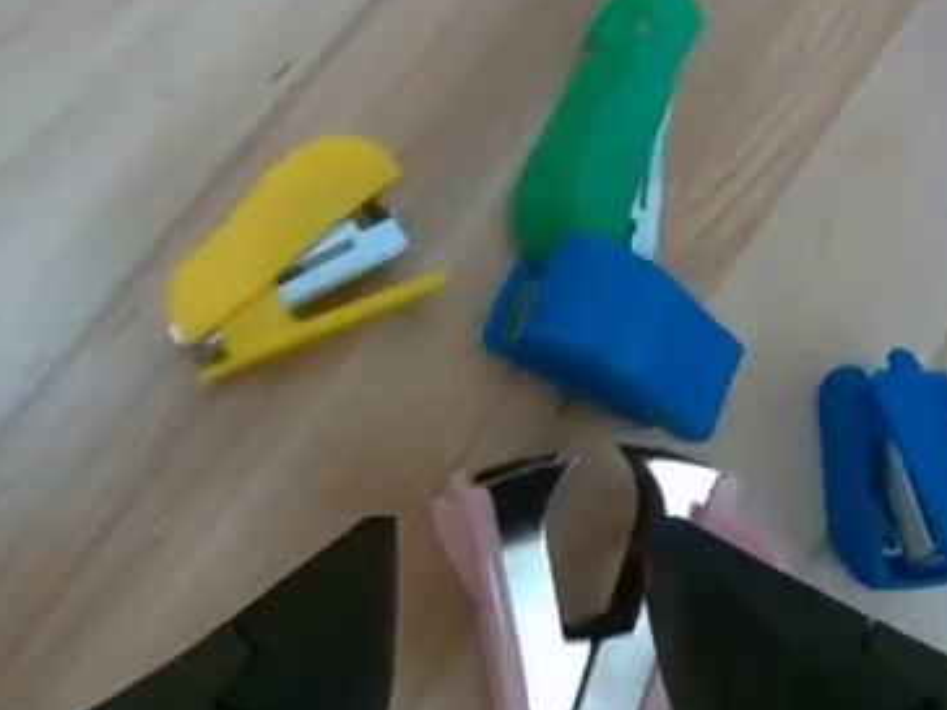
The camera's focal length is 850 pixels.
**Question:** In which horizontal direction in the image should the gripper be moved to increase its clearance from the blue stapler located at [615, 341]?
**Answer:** left

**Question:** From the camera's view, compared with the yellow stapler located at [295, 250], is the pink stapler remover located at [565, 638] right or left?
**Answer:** right

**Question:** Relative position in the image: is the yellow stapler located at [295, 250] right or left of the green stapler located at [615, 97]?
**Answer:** left

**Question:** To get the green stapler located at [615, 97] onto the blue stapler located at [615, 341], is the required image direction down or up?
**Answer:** down

